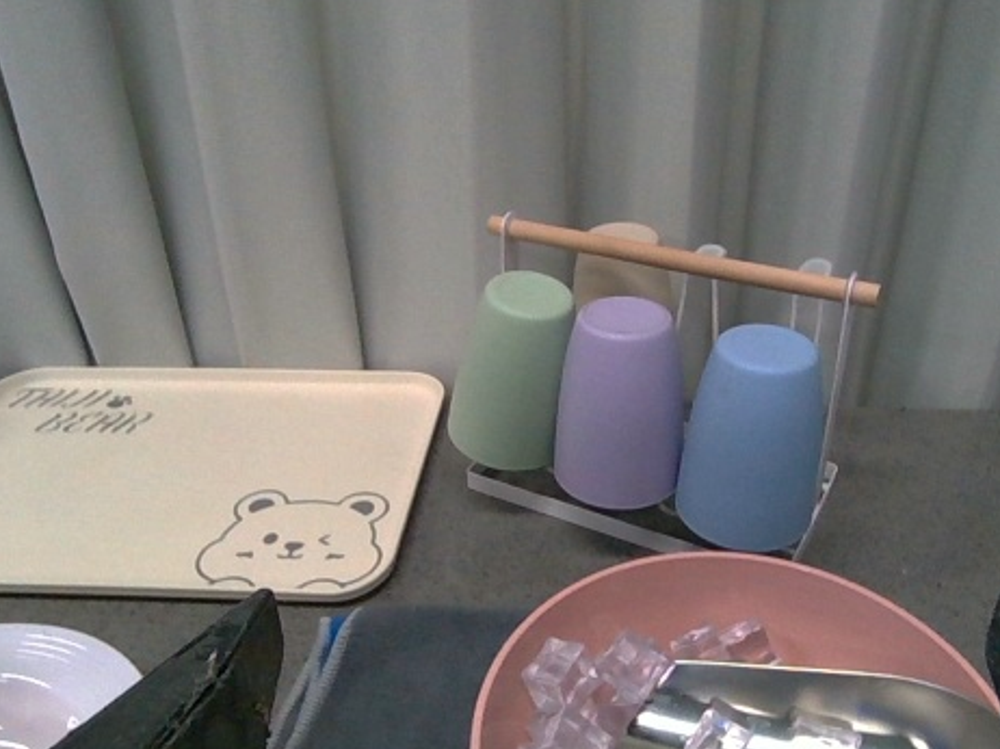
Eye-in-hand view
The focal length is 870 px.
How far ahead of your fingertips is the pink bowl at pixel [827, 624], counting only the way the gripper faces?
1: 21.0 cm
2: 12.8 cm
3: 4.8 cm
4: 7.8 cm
1
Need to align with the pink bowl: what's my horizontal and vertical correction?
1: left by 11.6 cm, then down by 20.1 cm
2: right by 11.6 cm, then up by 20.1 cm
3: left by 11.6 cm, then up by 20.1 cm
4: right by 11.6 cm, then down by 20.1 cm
4
